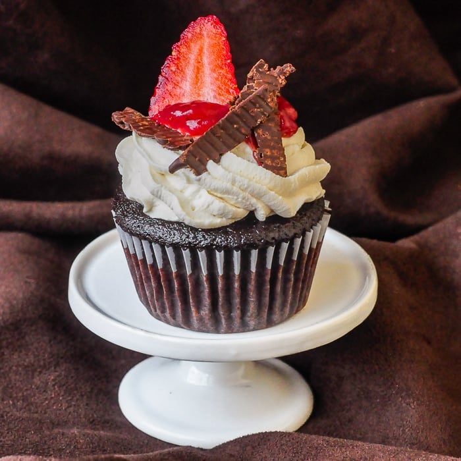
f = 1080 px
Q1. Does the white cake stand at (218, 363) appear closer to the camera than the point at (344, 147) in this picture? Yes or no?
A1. yes

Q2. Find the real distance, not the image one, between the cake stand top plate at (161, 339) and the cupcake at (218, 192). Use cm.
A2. About 5.1 centimetres apart.

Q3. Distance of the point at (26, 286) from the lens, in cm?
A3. 41.3 centimetres from the camera.

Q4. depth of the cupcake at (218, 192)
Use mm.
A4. Maybe 345 millimetres.

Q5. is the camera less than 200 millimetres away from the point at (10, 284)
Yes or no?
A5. no

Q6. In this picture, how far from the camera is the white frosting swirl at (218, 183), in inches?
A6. It's 13.5 inches away.

